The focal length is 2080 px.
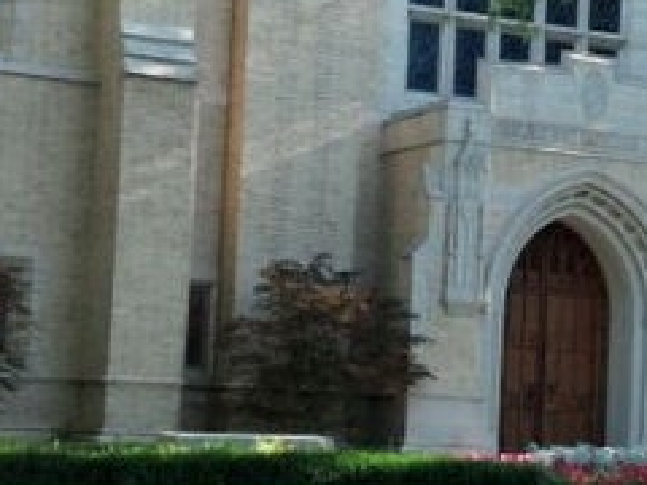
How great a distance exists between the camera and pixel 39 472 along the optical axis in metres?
17.8

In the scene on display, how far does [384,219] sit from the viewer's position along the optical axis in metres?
27.1

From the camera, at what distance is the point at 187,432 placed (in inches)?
1000

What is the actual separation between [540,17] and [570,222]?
10.6ft

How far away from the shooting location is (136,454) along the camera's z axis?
18.1 m

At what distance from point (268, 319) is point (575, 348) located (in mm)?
4747

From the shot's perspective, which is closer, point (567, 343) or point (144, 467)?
point (144, 467)

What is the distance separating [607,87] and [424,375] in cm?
448

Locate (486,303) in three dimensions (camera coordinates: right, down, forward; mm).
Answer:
(1995, 743, 25435)

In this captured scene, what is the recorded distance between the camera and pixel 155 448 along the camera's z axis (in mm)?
18442

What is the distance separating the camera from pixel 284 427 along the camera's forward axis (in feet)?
82.4

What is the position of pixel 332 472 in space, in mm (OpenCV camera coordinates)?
(84, 2027, 18353)

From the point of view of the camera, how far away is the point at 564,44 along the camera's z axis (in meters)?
29.0

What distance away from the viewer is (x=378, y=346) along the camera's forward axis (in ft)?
81.9

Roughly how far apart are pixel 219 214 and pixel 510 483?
9.15 meters

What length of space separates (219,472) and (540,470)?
2.90 metres

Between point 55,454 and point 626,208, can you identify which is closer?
point 55,454

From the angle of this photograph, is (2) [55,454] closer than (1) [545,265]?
Yes

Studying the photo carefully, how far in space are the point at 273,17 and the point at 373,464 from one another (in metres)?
9.45

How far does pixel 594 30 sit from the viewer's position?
95.2 ft

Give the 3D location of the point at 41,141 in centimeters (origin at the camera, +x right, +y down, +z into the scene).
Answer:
(-342, -123, 2570)
